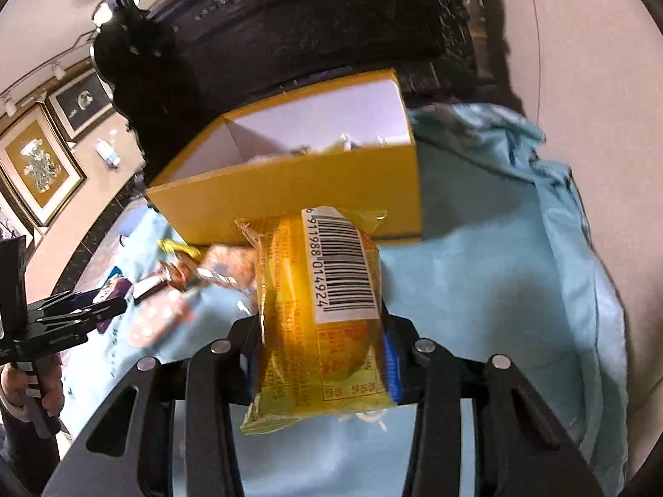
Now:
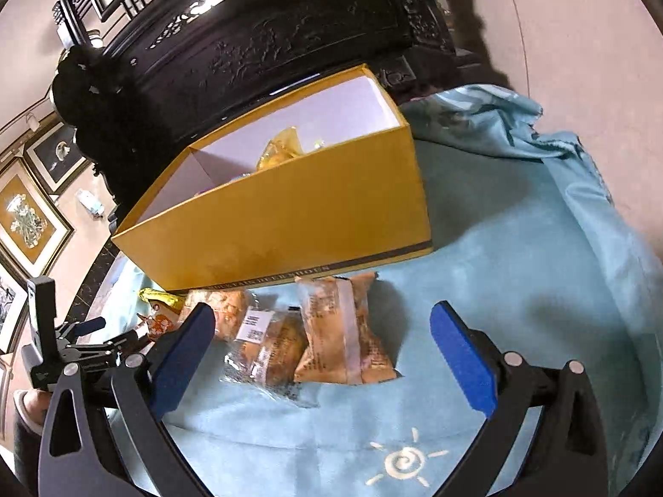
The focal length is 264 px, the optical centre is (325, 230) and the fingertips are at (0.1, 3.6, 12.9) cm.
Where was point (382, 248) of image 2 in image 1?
[379, 232]
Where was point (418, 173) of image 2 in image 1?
[418, 182]
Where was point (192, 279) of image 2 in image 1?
[214, 236]
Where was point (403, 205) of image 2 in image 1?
[401, 200]
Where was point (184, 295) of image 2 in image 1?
[205, 248]
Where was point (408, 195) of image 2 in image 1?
[406, 193]
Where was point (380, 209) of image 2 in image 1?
[382, 201]
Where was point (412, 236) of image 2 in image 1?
[405, 227]
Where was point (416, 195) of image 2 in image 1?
[412, 194]
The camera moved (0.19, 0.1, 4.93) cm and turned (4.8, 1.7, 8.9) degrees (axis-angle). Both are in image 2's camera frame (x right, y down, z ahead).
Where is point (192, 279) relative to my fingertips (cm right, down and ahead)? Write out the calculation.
Same point in image 1: (214, 236)
Lens distortion: too large to triangulate
Estimated depth ~ 26.3 cm
Right of the camera ~ -14.8 cm
Down from the camera ~ 5.4 cm
From the fingertips = (right, down, depth) - fingertips = (-14.8, 5.4, 26.3) - (0.1, 3.6, 12.9) = (-14.9, 1.8, 13.4) cm
Would the fingertips close on that exact spot? no
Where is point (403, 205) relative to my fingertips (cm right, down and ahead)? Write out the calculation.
Same point in image 1: (401, 200)
Lens distortion: small
Corrected for the turn = (401, 200) rotated by (-4.8, -1.7, -8.9) degrees = (388, 212)
Parallax in x = 388 - 403 = -15 px
Pixels from centre = 388 - 325 = 63 px
Depth = (focal length * move right - pixels from centre * move ahead) / parallax = (264 * 0.19 - 63 * 4.93) / (-15) = (50.16 - 310.59) / (-15) = -260.43 / (-15) = 17.4 cm
Right of the camera ~ 5.3 cm
Down from the camera ~ -1.7 cm
From the fingertips = (right, down, depth) - fingertips = (5.3, -1.7, 17.4) - (0.1, 3.6, 12.9) = (5.2, -5.3, 4.5) cm
Would the fingertips close on that exact spot? no
